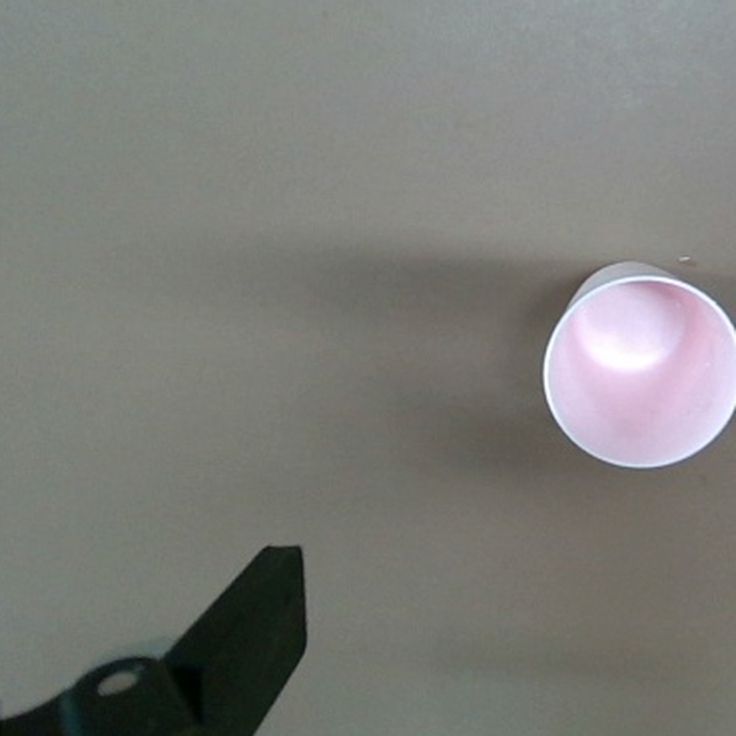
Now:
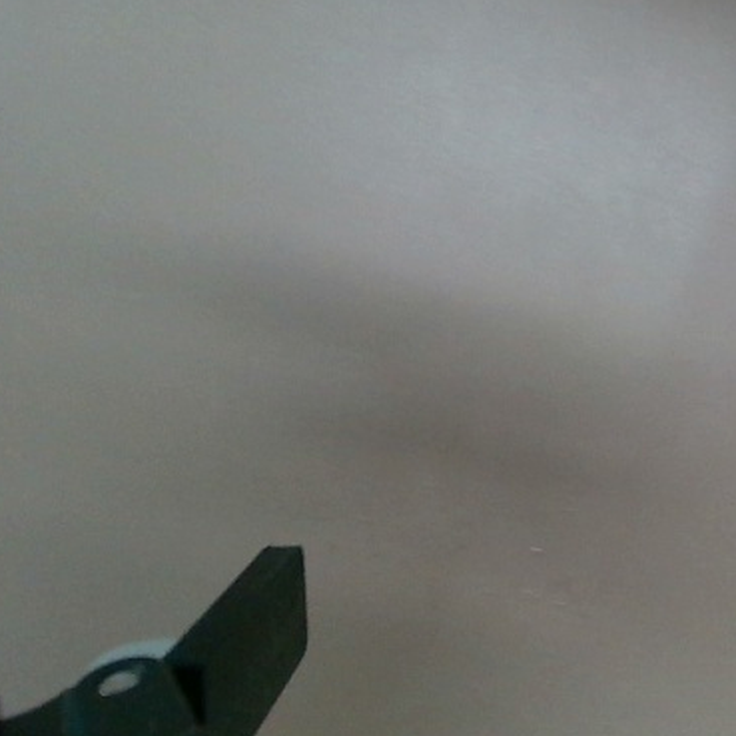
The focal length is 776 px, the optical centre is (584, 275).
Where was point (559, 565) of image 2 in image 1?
out of view
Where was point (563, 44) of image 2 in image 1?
out of view
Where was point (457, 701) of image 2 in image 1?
out of view
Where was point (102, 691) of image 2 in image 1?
on the gripper
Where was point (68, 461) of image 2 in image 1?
[302, 243]
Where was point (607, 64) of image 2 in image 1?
out of view
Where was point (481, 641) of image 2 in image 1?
out of view
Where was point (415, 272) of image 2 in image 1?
out of view
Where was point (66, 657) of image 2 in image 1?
[354, 483]
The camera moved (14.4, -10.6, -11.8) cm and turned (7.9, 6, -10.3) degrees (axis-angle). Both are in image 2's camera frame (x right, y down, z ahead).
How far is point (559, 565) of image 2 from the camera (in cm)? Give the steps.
In image 1: out of view, so can't triangulate
Depth ≈ 50.0 cm
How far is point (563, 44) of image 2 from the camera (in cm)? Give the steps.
In image 1: out of view, so can't triangulate
Depth ≈ 47.3 cm
